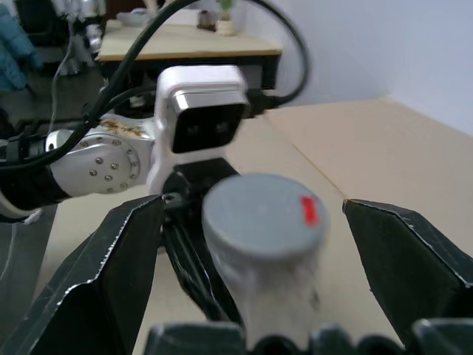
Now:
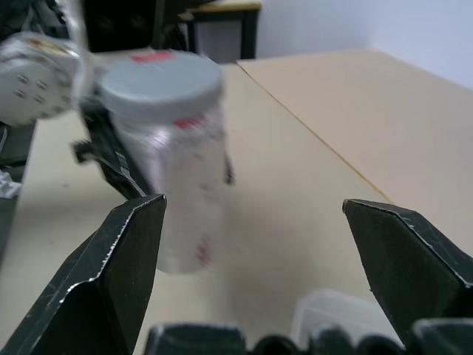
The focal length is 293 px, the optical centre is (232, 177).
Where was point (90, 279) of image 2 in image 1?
on the gripper
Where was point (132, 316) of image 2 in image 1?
on the gripper
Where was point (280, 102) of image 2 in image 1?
[306, 154]
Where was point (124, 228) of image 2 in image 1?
on the gripper
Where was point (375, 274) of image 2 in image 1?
on the gripper
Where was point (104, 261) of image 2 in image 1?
on the gripper
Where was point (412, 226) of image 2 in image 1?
on the gripper
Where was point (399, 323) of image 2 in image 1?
on the gripper
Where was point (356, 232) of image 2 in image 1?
on the gripper
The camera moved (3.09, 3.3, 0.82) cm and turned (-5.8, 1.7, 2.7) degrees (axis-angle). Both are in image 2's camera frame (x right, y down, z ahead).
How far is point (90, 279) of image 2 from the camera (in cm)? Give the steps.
Same point in image 1: it moves with the camera, so can't triangulate
Depth ~ 5.7 cm
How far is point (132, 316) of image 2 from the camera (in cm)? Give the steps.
Same point in image 1: it moves with the camera, so can't triangulate
Depth ~ 7.0 cm
